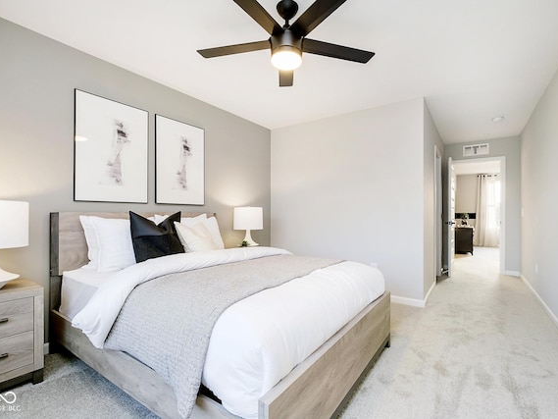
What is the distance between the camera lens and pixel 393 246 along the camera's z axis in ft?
11.5

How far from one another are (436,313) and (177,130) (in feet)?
11.4

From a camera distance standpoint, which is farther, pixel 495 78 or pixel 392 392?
pixel 495 78

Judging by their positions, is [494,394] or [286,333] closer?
[286,333]

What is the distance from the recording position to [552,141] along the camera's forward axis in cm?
284

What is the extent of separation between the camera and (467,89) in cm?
311

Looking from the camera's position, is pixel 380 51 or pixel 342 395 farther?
pixel 380 51

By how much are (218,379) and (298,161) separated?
355 cm

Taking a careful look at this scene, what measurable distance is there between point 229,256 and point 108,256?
0.92 meters

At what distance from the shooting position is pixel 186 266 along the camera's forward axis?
191 centimetres

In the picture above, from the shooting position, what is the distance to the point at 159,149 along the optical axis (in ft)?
10.2

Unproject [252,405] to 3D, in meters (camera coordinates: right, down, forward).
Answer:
(-0.09, 0.71, 1.07)

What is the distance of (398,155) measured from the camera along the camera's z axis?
349 cm

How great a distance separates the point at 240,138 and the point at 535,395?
3834mm

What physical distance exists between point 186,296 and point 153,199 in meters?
1.94

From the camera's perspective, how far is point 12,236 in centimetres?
180

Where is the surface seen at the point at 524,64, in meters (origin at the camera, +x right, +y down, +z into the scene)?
(2.23, -1.32, 2.58)

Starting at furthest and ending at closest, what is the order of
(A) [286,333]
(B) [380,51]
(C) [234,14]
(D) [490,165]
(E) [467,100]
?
(D) [490,165] → (E) [467,100] → (B) [380,51] → (C) [234,14] → (A) [286,333]

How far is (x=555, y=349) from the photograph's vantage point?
2.24 meters

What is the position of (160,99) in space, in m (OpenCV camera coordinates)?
(-1.25, -1.16, 3.14)

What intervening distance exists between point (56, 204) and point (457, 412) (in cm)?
308

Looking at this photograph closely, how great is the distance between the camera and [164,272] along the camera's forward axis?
69.7 inches

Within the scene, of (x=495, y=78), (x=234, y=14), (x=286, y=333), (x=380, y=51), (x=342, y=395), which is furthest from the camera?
(x=495, y=78)
